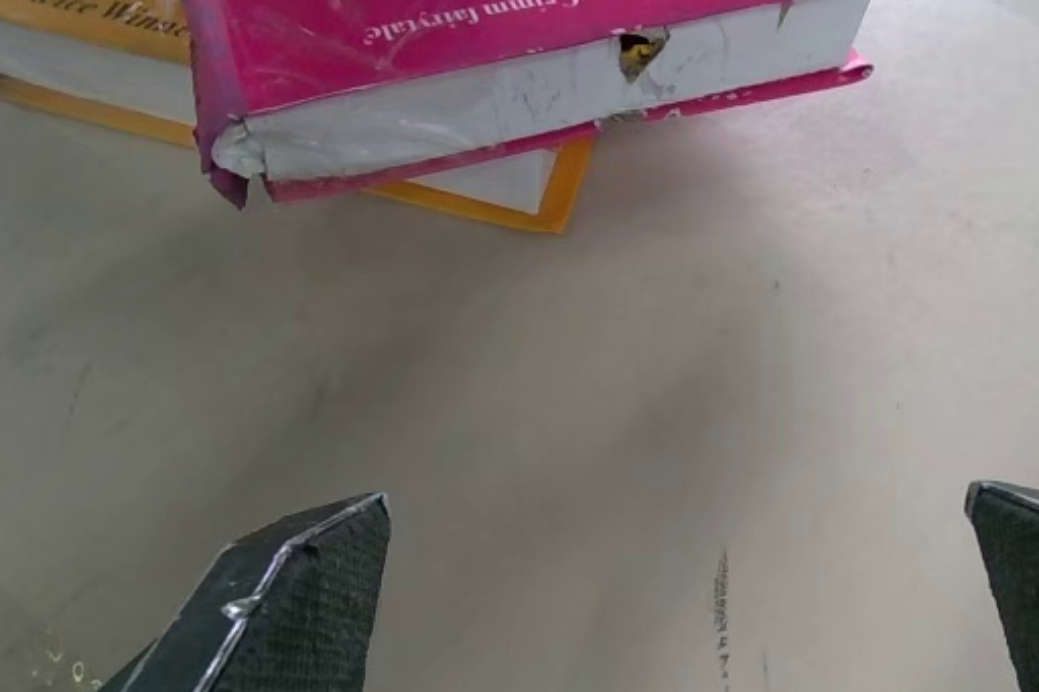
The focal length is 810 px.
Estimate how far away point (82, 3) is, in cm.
20.0
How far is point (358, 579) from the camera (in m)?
0.090
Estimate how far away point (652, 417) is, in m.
0.197
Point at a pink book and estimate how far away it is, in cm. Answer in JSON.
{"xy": [358, 61], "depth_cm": 16.8}
